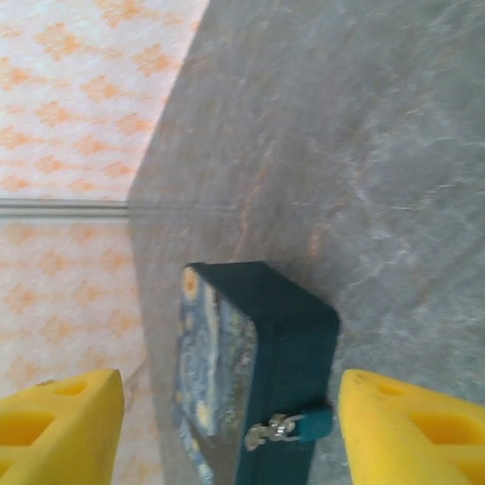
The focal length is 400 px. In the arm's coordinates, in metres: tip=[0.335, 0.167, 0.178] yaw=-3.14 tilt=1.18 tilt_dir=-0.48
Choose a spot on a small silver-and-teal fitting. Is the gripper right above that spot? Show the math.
Small silver-and-teal fitting: pixel (286, 430)
Going straight down, the gripper lands: right of the picture
Offset right in the picture ~ -0.156 m
Offset up in the picture ~ -0.106 m
Picture right, in the arm's axes = (cos(yaw), sin(yaw)) = (cos(-3.14), sin(-3.14)) = (-1.000, -0.002)
Picture up, in the arm's axes = (-sin(yaw), cos(yaw)) = (0.002, -1.000)
Move = offset right * picture right + offset up * picture up = -0.156 * (-1.000, -0.002) + (-0.106) * (0.002, -1.000) = (0.156, 0.106) m
New position = tip + move = (0.335, 0.167) + (0.156, 0.106) = (0.491, 0.273) m
Length of the move = sqrt(0.156**2 + 0.106**2) = 0.189 m
Lined up (within 0.02 m)? 0.189 >= 0.02, so no
